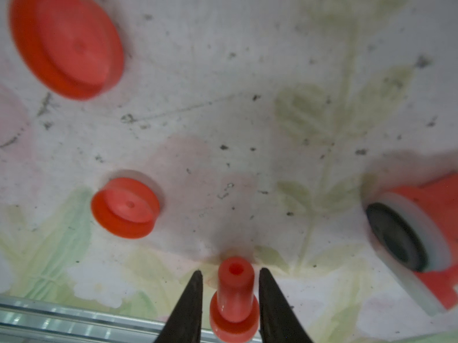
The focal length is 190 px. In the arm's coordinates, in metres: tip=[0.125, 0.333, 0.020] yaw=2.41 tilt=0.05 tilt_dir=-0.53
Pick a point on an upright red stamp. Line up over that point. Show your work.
Upright red stamp: pixel (234, 304)
Where the gripper would land: (230, 280)
Gap right in the picture ≈ 0.003 m
Gap up in the picture ≈ -0.002 m
Picture right, in the arm's axes = (cos(yaw), sin(yaw)) = (cos(2.41), sin(2.41)) = (-0.744, 0.668)
Picture up, in the arm's axes = (-sin(yaw), cos(yaw)) = (-0.668, -0.744)
Move = gap right × picture right + gap up × picture up = 0.003 × (-0.744, 0.668) + (-0.002) × (-0.668, -0.744) = (-0.001, 0.003) m
Goal = tip + move = (0.125, 0.333) + (-0.001, 0.003) = (0.124, 0.336) m
Length of the move = √((-0.001)² + 0.003²) = 0.003 m
Lined up before moving (within 0.02 m)? 0.003 < 0.02, so yes
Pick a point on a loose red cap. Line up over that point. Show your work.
Loose red cap: pixel (126, 208)
Where the gripper would land: (230, 280)
Gap right in the picture ≈ -0.047 m
Gap up in the picture ≈ 0.034 m
Picture right, in the arm's axes = (cos(yaw), sin(yaw)) = (cos(2.41), sin(2.41)) = (-0.744, 0.668)
Picture up, in the arm's axes = (-sin(yaw), cos(yaw)) = (-0.668, -0.744)
Move = gap right × picture right + gap up × picture up = -0.047 × (-0.744, 0.668) + 0.034 × (-0.668, -0.744) = (0.012, -0.057) m
Goal = tip + move = (0.125, 0.333) + (0.012, -0.057) = (0.137, 0.276) m
Length of the move = √(0.012² + (-0.057)²) = 0.058 m
Lined up before moving (within 0.02 m)? 0.058 ≥ 0.02, so no
